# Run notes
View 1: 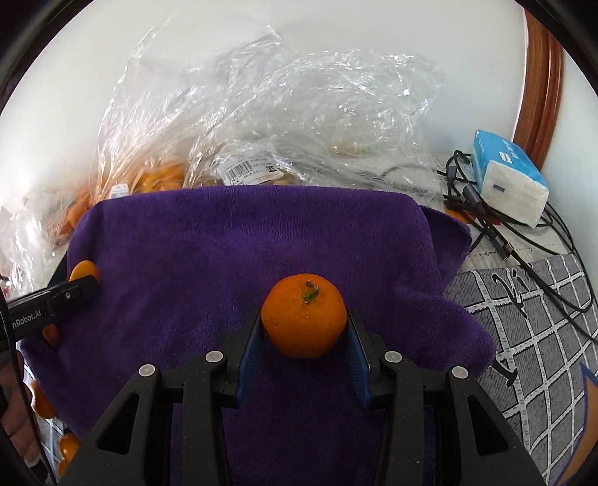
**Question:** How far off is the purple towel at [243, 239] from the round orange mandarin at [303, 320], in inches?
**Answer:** approximately 3.8 inches

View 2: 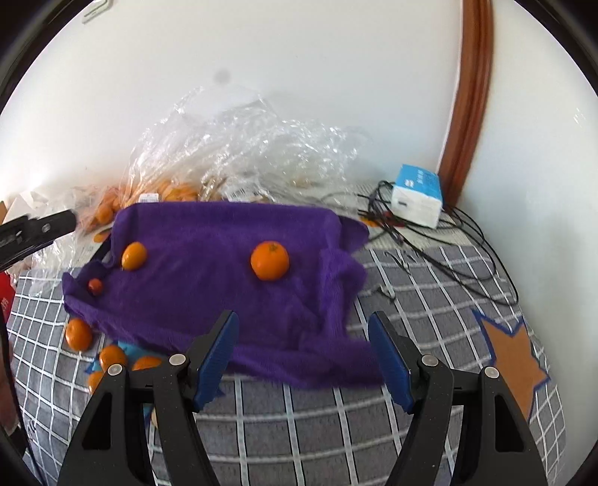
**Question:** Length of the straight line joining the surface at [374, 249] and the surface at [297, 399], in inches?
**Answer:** approximately 8.2 inches

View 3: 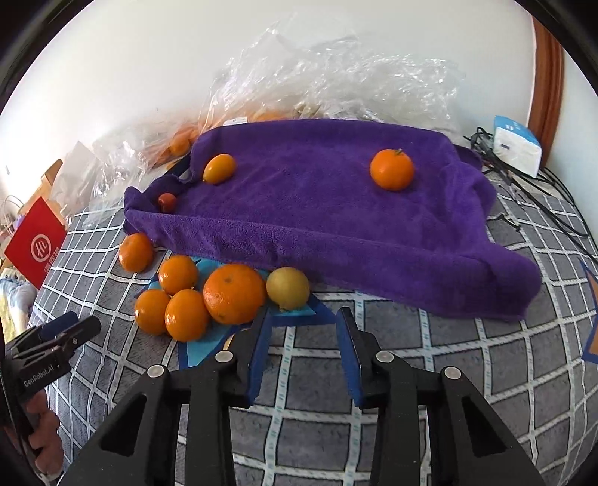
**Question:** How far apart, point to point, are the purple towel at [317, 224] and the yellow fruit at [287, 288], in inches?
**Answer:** approximately 2.8 inches

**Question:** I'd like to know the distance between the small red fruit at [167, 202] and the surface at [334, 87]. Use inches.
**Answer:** approximately 11.6 inches

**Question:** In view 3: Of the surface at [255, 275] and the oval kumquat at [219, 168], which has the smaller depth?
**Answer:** the surface at [255, 275]

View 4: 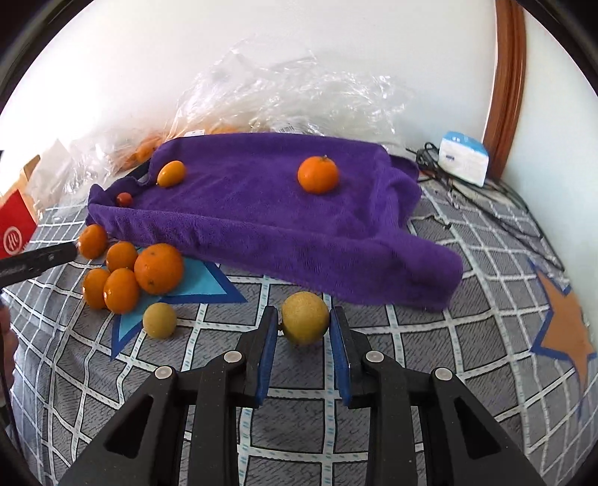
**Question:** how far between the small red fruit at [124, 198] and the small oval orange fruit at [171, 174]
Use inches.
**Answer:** approximately 2.7 inches

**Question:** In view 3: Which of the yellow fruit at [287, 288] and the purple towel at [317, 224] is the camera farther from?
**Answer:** the purple towel

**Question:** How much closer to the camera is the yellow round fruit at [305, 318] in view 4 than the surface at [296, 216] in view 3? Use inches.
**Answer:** 3.5 inches

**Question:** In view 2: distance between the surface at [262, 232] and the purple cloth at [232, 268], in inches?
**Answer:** approximately 2.9 inches

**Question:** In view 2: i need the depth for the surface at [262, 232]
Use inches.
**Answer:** approximately 12.2 inches

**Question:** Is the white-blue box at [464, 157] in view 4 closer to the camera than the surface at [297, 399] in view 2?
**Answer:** no

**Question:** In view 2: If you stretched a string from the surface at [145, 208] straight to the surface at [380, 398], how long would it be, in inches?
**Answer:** approximately 15.9 inches

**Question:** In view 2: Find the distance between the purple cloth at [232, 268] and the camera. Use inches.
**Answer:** approximately 10.4 inches

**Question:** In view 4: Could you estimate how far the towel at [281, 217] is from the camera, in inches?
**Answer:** approximately 8.1 inches

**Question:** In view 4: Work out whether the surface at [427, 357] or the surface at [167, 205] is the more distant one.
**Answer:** the surface at [167, 205]

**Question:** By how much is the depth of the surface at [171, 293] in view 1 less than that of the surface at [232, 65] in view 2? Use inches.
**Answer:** 5.5 inches

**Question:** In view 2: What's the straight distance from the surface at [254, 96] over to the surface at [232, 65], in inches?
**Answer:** approximately 3.1 inches

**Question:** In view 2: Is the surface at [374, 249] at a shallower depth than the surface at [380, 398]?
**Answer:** no

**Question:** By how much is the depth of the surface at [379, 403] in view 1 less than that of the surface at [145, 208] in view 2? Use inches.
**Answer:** 9.5 inches

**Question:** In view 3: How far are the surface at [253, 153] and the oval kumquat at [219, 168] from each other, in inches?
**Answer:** approximately 2.9 inches

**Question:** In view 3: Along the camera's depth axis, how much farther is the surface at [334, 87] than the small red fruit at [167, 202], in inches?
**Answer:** approximately 2.8 inches

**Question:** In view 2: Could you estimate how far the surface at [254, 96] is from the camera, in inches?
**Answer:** approximately 13.1 inches

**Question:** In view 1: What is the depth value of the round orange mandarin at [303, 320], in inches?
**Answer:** approximately 3.8 inches

